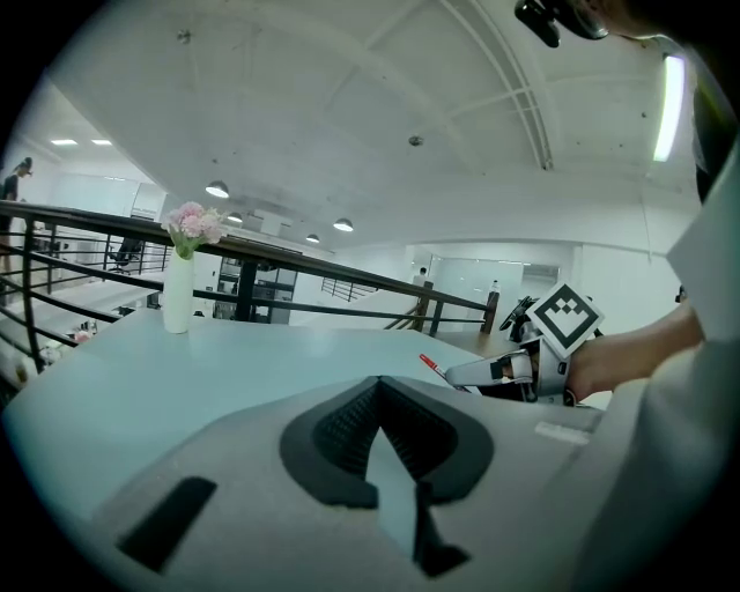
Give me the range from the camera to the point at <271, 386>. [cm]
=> about 28.4 centimeters
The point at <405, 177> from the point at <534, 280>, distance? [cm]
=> about 450.2 centimeters
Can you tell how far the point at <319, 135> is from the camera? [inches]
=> about 101.6 inches
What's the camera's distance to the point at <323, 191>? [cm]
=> about 468.3 centimeters
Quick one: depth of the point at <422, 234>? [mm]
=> about 3846 millimeters
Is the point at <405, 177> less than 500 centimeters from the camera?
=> yes
